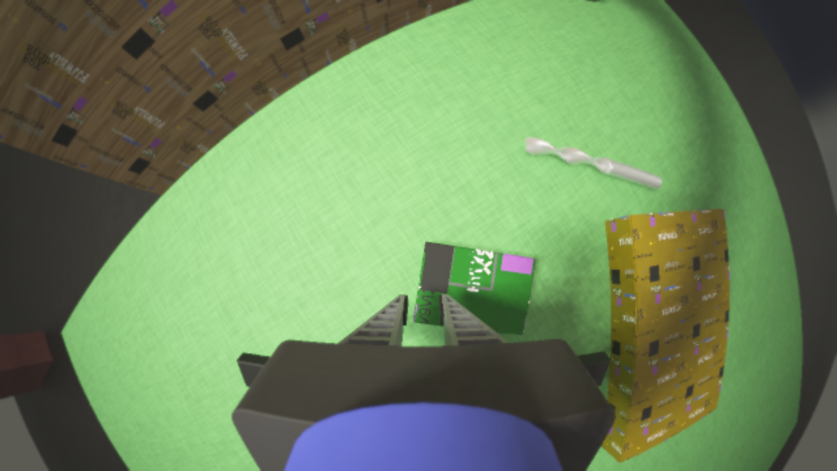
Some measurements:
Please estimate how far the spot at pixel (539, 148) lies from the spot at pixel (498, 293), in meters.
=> 0.101
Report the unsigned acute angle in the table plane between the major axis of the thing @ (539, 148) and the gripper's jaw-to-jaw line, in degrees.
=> 9
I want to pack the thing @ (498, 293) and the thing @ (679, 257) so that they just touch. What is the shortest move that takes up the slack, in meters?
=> 0.067
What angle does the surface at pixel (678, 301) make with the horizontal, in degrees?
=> 0
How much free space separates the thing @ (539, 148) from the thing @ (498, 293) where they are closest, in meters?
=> 0.071
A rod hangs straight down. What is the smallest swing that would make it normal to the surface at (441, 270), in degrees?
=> 0
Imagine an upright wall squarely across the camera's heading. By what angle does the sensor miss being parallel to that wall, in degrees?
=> 85
